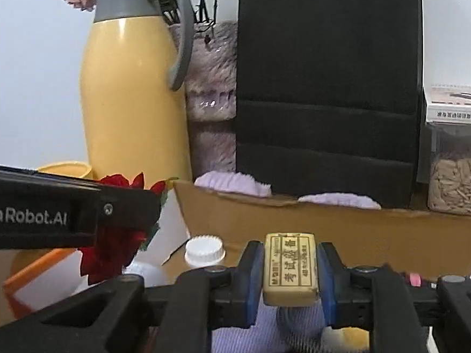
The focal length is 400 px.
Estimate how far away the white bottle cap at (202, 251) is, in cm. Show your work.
Physical size ≈ 3.9 cm
Opposite edges: (185, 253), (224, 249)
Size in pixels = √((224 - 185)² + (253 - 249)²) = 39 px
Depth = focal length · physical size / size in pixels = 400 · 3.9 / 39 = 40.0 cm
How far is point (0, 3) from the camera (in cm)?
88.5
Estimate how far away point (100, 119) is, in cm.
44.1
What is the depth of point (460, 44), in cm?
53.2
